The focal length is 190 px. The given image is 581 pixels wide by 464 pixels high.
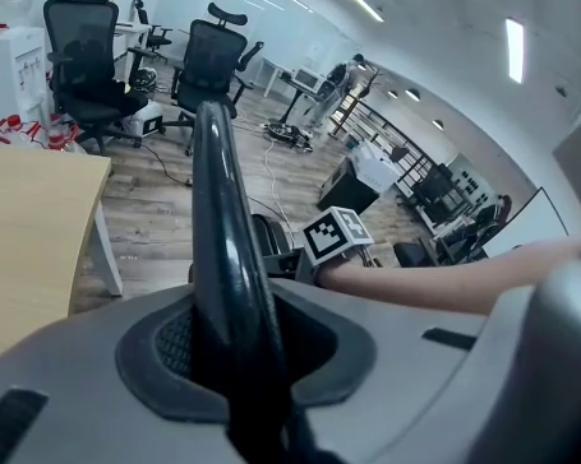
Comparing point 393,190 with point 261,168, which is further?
point 393,190

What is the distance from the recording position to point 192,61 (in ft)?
3.564

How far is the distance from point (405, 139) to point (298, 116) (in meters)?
2.869

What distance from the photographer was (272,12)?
2658mm

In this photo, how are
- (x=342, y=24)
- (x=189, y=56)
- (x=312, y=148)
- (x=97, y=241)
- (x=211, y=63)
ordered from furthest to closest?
1. (x=342, y=24)
2. (x=312, y=148)
3. (x=211, y=63)
4. (x=189, y=56)
5. (x=97, y=241)

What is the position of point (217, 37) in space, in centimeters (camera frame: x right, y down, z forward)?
(-53.9, -166.6, 104.1)

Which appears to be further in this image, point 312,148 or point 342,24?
point 342,24

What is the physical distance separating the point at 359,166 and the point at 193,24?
1942 millimetres

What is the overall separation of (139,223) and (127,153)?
66.6 centimetres

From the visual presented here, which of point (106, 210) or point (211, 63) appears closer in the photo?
point (106, 210)

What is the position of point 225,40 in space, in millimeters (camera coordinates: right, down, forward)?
(-480, -1668, 1088)

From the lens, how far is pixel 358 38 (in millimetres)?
3896

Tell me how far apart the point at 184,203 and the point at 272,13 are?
5.048 metres

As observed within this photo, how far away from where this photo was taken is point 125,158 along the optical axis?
999 millimetres

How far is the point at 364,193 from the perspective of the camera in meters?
1.762

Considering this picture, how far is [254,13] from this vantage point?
8.373 feet

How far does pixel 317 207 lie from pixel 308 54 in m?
4.779

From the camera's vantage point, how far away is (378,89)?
4692mm

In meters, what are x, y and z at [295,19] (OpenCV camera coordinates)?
(0.490, -5.007, 2.983)

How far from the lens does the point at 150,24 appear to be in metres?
1.732

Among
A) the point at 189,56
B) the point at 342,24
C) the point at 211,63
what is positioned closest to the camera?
the point at 189,56

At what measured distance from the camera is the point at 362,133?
471.1 centimetres

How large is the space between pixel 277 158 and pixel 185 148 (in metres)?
1.102
